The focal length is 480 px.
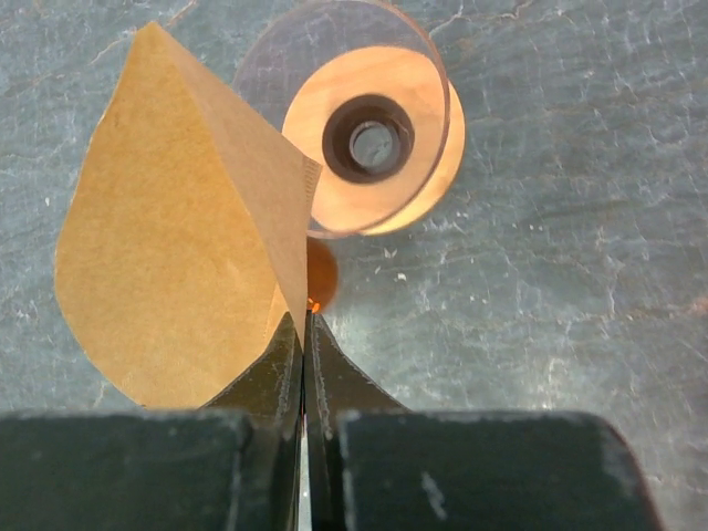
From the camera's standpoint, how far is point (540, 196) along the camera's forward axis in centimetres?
41.6

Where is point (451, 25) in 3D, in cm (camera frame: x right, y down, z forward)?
(8.7, -21.6, 43.7)

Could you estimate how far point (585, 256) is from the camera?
40.6cm

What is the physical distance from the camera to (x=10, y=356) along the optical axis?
1.888 feet

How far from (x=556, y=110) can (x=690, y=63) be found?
0.096 metres

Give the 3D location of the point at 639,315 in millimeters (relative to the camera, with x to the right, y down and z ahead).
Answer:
(224, 40, 395)

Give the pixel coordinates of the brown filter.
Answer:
[175, 266]

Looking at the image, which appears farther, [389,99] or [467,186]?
[467,186]

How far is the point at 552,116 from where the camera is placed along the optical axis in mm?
414

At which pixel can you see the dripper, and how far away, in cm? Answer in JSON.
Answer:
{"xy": [374, 133], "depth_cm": 31.2}

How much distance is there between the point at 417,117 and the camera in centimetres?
29.8

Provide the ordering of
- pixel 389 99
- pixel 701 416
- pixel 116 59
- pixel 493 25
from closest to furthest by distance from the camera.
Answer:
pixel 389 99
pixel 701 416
pixel 493 25
pixel 116 59

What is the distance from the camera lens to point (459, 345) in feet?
1.411

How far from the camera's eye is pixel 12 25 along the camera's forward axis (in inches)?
23.06

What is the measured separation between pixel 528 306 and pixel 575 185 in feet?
0.352

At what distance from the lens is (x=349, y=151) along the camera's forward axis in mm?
316

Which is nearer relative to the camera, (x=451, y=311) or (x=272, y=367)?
(x=272, y=367)

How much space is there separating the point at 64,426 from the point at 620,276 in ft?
1.423
